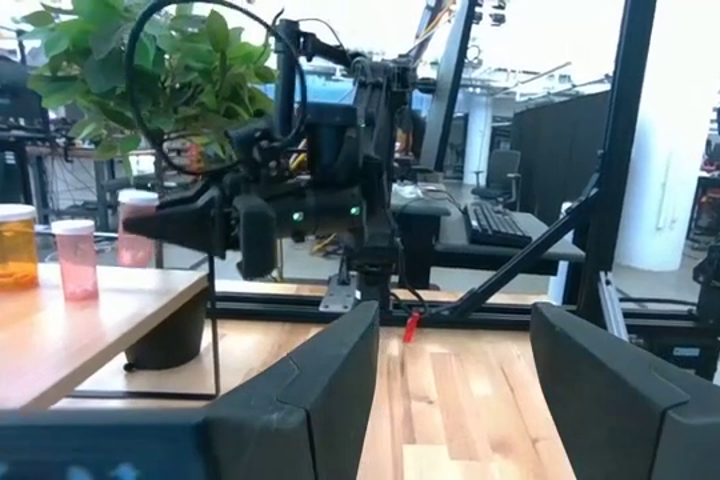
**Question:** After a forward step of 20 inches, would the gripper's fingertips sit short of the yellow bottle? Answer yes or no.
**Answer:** No.

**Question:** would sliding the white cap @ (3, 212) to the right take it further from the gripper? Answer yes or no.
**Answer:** No.

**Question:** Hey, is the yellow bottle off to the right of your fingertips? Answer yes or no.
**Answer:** No.

